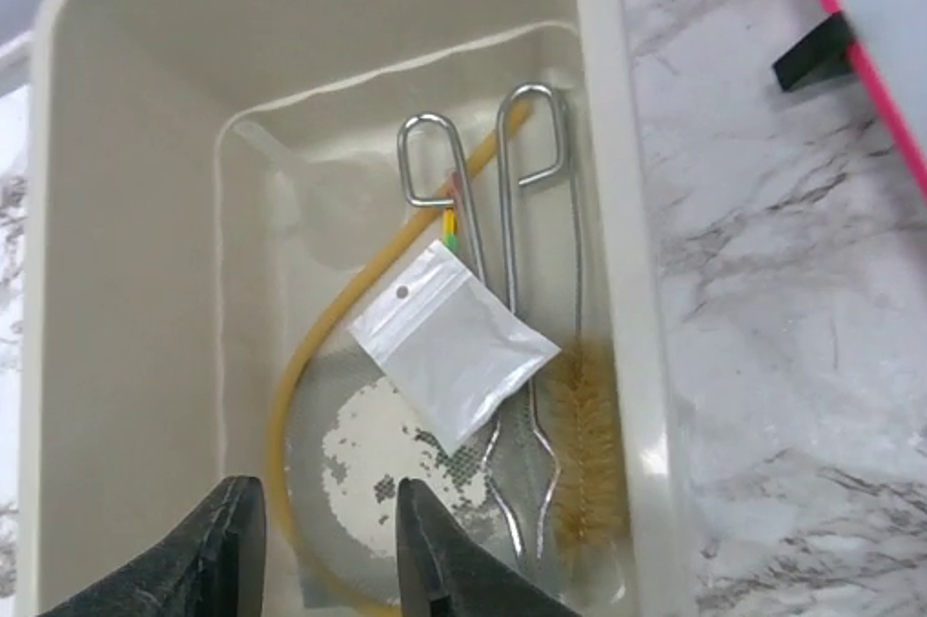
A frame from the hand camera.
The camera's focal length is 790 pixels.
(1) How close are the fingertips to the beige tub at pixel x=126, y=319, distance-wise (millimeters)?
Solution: About 197 mm straight-line.
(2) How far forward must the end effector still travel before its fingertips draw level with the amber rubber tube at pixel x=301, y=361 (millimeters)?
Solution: Still 181 mm.
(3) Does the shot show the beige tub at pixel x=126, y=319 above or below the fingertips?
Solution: In the shot, the beige tub at pixel x=126, y=319 is above the fingertips.
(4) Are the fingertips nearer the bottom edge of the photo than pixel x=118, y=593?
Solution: No.
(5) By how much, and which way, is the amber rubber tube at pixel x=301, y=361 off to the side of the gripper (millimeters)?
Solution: I'd say 21 mm left.
